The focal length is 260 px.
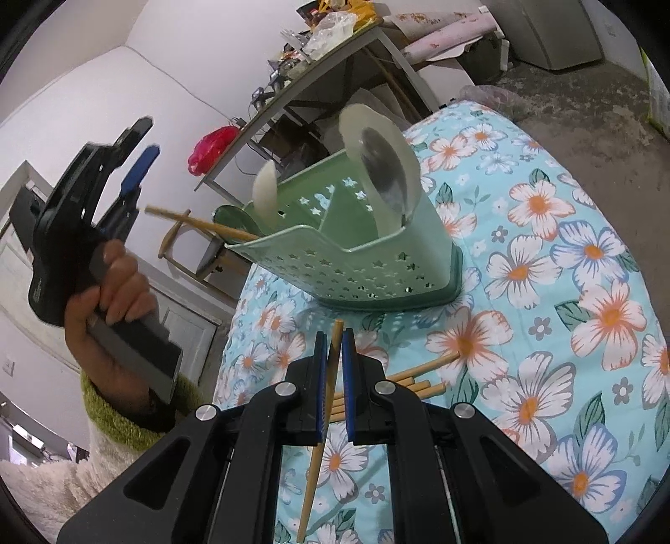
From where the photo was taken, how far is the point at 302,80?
2.373 feet

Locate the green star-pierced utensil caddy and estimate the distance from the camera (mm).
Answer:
(356, 268), 193 mm

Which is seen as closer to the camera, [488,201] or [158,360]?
[158,360]

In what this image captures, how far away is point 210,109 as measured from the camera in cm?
198.5

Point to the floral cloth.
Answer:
[565, 293]

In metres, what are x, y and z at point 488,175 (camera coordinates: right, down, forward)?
(0.168, -0.109, 0.225)

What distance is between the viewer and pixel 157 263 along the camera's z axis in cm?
139.2

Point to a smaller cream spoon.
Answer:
(265,188)

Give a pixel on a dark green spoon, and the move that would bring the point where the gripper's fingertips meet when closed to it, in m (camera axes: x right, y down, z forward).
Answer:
(233, 218), offset (-0.099, -0.094, 0.108)

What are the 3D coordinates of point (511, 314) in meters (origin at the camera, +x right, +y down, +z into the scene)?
(0.135, 0.028, 0.159)

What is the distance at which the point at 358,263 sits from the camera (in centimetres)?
18.6

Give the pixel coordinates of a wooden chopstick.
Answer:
(201,223)

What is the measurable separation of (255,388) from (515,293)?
12.54 inches

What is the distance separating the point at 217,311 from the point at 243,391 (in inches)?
61.94

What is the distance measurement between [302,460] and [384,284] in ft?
0.616

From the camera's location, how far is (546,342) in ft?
0.420

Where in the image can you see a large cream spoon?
(385, 167)

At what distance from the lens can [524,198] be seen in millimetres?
184

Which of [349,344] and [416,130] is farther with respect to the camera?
[416,130]

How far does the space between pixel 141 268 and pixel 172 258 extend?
248mm

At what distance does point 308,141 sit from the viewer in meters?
1.911

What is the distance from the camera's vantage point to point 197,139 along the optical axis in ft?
5.977

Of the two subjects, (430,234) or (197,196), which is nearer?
(430,234)
